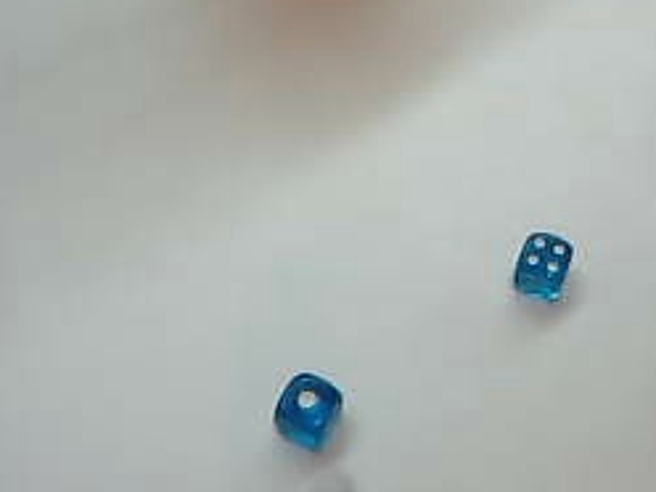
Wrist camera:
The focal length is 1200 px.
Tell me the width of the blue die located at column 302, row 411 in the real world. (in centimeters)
1.4 centimeters.
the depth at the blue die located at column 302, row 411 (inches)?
10.1 inches.
